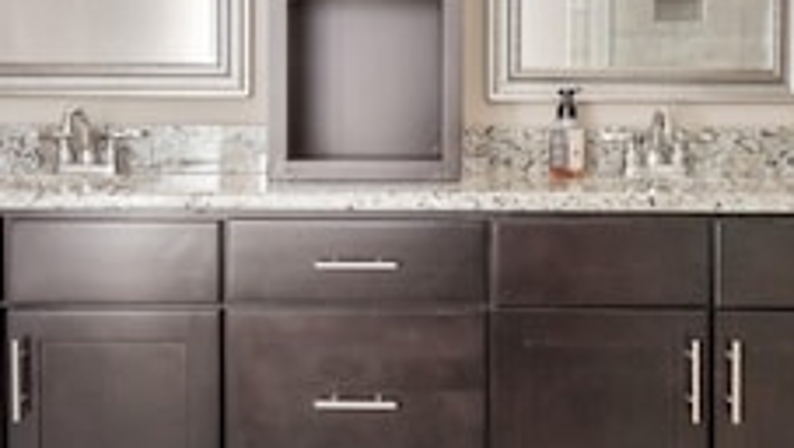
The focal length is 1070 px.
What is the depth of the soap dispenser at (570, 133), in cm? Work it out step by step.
Endpoints: (569, 86), (566, 180)
Real span ≈ 21.3 cm
Span in pixels = sqrt((569 - 566)^2 + (180 - 86)^2) = 94 px
Distance = focal length * real span / span in pixels = 1070 * 21.3 / 94 = 242.5 cm
